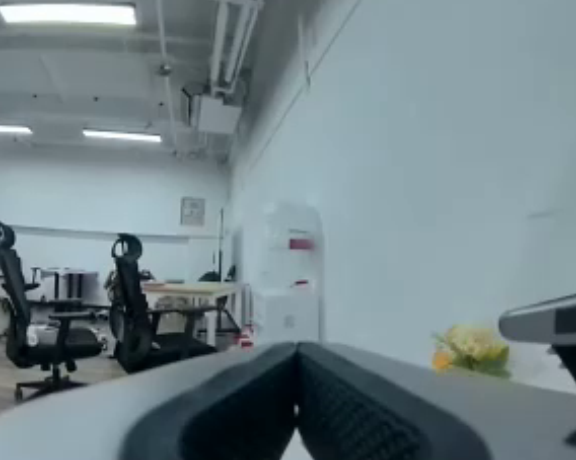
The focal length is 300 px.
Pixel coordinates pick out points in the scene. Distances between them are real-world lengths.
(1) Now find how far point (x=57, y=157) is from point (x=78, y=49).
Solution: The straight-line distance between point (x=78, y=49) and point (x=57, y=157) is 8.5 feet.
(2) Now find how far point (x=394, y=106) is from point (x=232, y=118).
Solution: The straight-line distance between point (x=232, y=118) and point (x=394, y=106) is 10.5 feet.
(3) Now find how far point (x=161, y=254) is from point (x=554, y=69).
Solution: The straight-line distance between point (x=554, y=69) and point (x=161, y=254) is 18.2 feet.
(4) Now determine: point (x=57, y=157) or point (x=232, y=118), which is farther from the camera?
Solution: Between point (x=57, y=157) and point (x=232, y=118), the object deeper in the scene is point (x=57, y=157).
